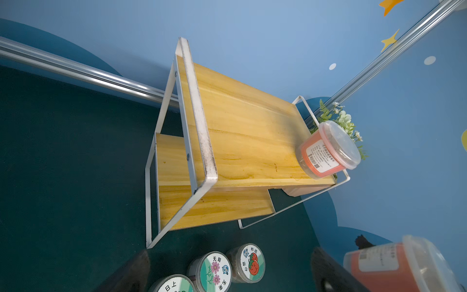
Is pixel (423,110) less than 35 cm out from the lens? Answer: No
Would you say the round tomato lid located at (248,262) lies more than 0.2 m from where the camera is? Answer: Yes
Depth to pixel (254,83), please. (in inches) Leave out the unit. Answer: 23.7
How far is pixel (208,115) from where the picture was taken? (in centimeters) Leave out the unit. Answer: 20.7
